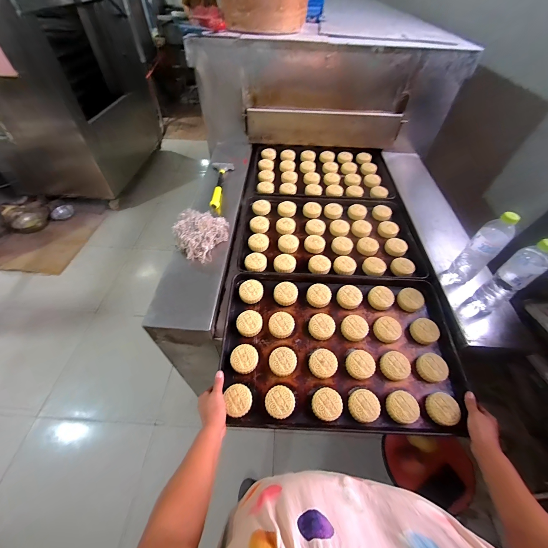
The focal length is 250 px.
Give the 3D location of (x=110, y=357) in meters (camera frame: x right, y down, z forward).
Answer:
(-1.033, 0.525, 1.607)

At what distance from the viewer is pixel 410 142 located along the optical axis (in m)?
1.265

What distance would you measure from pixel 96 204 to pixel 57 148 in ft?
1.533

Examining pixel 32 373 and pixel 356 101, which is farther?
pixel 32 373

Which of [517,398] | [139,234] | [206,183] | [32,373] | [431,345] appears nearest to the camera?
[431,345]

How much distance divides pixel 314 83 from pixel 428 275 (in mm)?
913

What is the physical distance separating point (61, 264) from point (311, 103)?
6.466 ft

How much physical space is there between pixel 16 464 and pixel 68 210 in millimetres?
1895

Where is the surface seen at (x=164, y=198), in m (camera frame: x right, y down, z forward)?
(-0.992, -0.682, 2.312)

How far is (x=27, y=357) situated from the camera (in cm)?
145.6

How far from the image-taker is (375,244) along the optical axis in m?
0.868

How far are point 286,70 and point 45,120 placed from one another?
1.884 m

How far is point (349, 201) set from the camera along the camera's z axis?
1.011m

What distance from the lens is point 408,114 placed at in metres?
1.168

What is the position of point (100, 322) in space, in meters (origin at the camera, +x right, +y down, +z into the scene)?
(-1.161, 0.321, 1.701)

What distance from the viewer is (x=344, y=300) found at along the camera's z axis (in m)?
0.727

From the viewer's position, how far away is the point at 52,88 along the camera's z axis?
5.382 feet

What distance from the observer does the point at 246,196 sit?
1.055 metres

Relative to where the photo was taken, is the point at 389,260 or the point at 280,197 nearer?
the point at 389,260

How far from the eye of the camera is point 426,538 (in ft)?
0.825

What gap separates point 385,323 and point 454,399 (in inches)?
8.70

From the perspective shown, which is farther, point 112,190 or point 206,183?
point 112,190

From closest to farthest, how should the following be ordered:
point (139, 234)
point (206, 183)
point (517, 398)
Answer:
point (517, 398), point (206, 183), point (139, 234)
